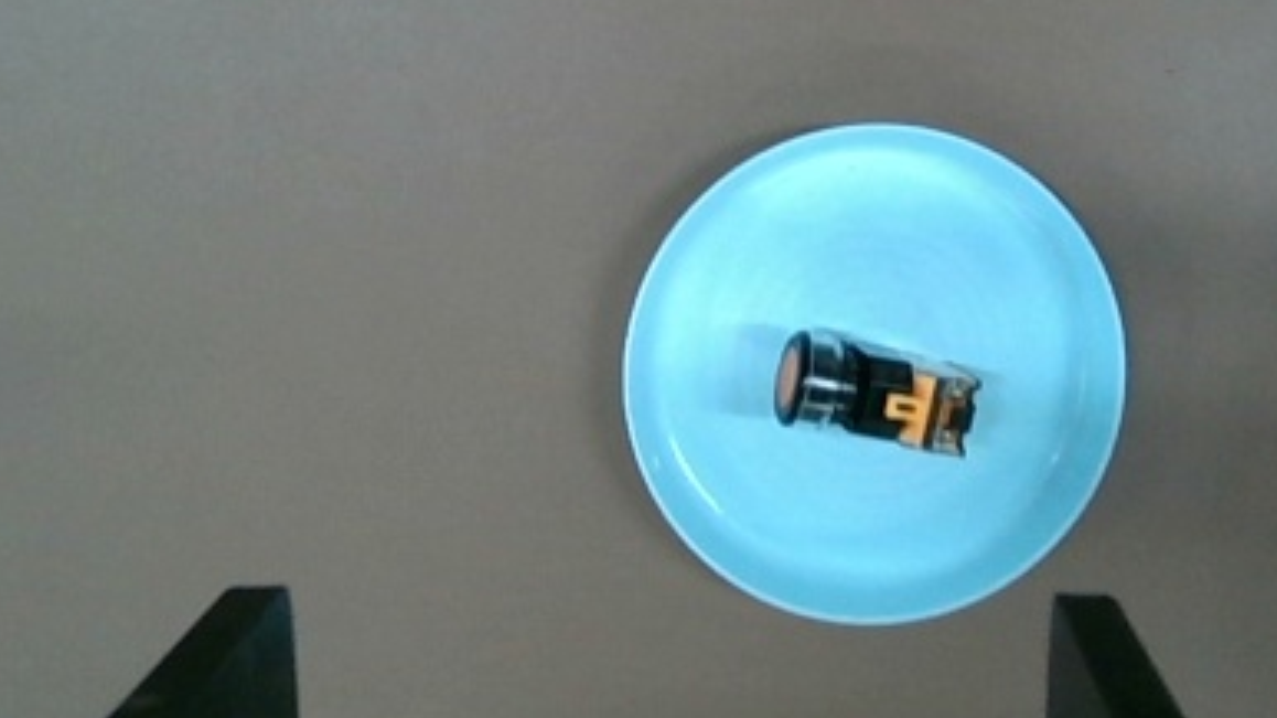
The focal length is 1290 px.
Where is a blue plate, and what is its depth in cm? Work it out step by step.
Position in the image: (908, 239)
Endpoints: (626, 375), (1123, 375)
Span in pixels = 1123 - 626 = 497 px
True span ~ 18.5 cm
Depth = focal length * true span / span in pixels = 1290 * 18.5 / 497 = 48.0 cm
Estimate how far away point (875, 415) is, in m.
0.450
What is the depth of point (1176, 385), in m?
0.497
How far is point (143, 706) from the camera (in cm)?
12.1
